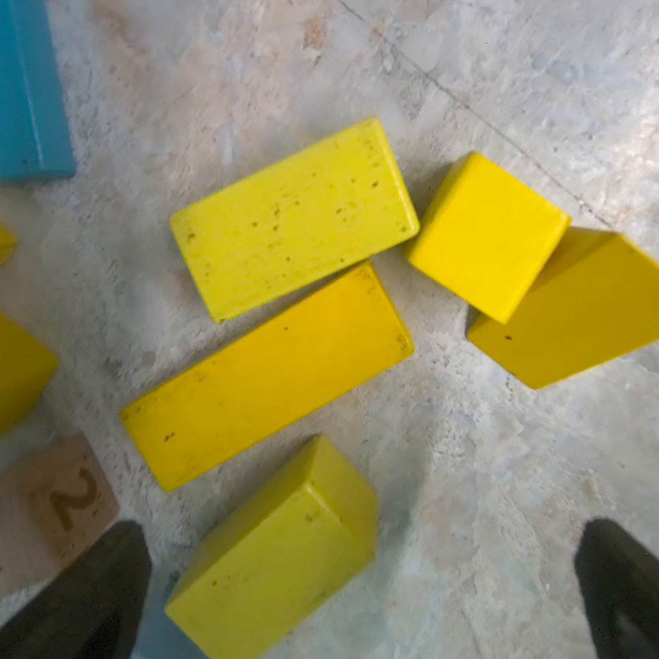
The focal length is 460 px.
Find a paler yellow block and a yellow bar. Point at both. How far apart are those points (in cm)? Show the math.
Paler yellow block: pixel (323, 211), depth ~ 11.4 cm
Yellow bar: pixel (340, 337), depth ~ 13.2 cm
Offset in the image plane ~ 3.2 cm
Depth offset = 13.2 - 11.4 = 1.8 cm
Straight-line distance = sqrt(offset in the image plane**2 + depth offset**2) = sqrt(3.2**2 + 1.8**2) = 3.7 cm
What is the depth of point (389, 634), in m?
0.16
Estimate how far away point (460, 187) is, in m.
0.11
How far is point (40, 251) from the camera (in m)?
0.15
